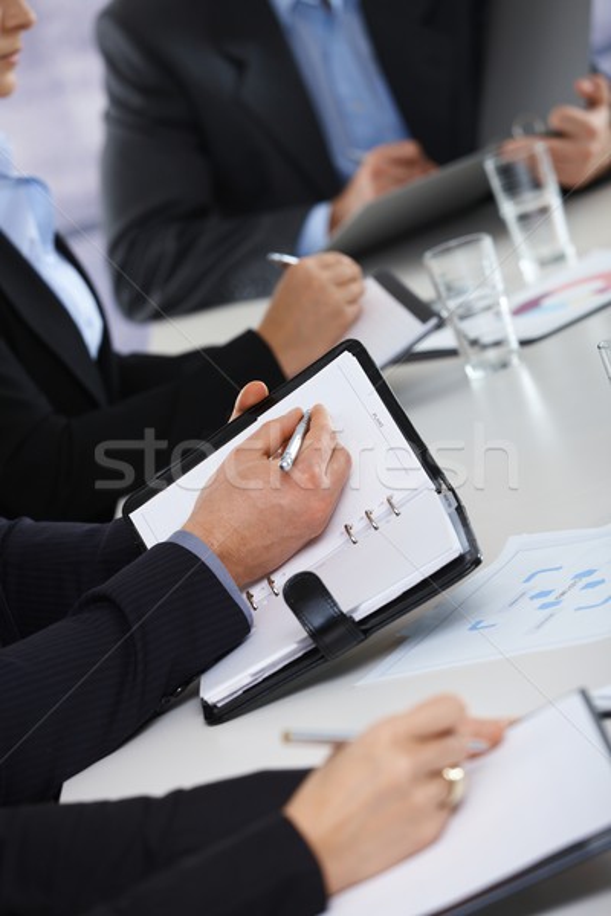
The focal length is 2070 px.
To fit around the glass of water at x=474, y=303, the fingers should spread 0.06 meters.
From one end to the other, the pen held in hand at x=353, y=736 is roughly 0.12 meters.
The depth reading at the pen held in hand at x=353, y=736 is 1.23 meters.
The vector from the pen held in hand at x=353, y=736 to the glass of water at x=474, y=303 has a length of 0.89 meters.
